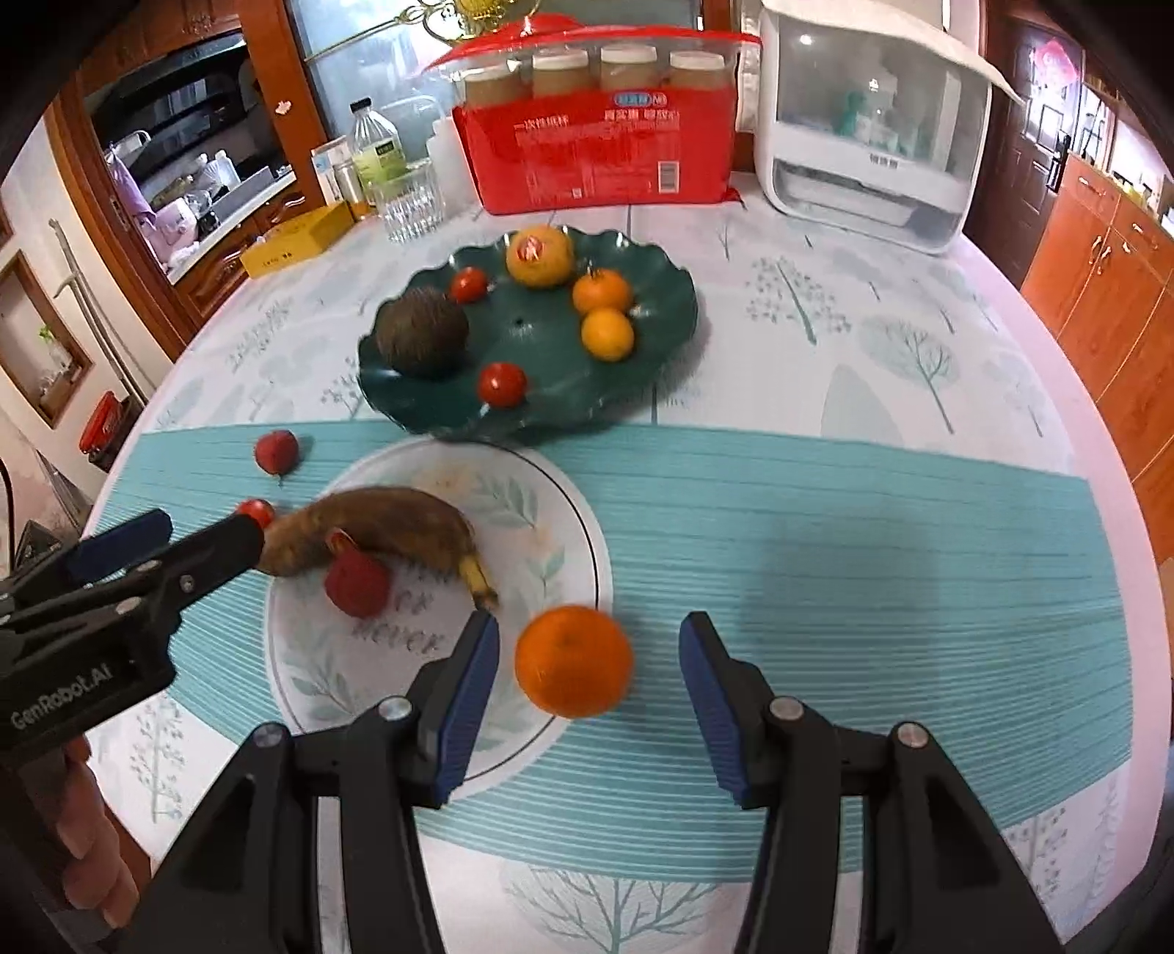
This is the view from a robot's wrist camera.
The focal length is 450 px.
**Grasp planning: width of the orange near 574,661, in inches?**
The real width of the orange near 574,661 is roughly 1.8 inches.

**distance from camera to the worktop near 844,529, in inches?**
The estimated depth of the worktop near 844,529 from the camera is 8.2 inches.

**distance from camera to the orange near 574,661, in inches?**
From the lens, the orange near 574,661 is about 6.1 inches away.

